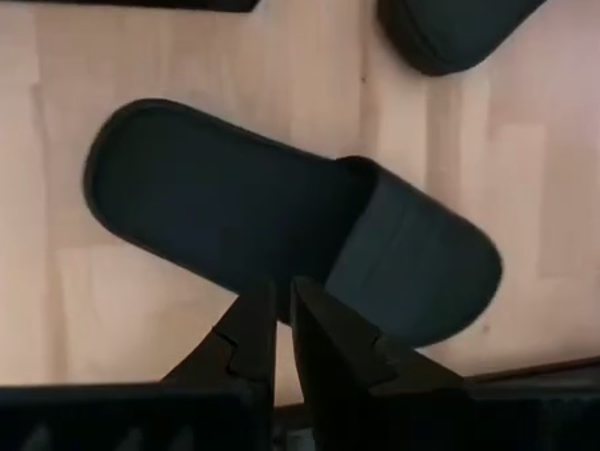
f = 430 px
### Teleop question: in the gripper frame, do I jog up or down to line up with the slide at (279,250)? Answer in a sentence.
In the gripper's frame, the vertical direction toward the slide at (279,250) is down.

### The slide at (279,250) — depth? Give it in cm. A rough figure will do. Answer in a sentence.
The z-distance from the camera to the slide at (279,250) is 27 centimeters.

